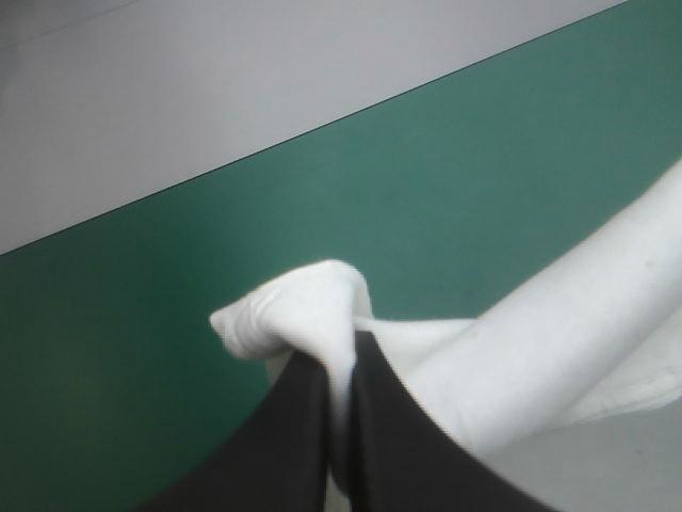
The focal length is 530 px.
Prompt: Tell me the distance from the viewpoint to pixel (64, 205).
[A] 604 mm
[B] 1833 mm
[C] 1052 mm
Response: [A] 604 mm

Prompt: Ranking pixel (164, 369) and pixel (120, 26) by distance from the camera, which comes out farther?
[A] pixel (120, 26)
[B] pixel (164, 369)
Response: [A] pixel (120, 26)

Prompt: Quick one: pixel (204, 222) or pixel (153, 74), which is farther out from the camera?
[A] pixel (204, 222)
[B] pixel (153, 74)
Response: [B] pixel (153, 74)

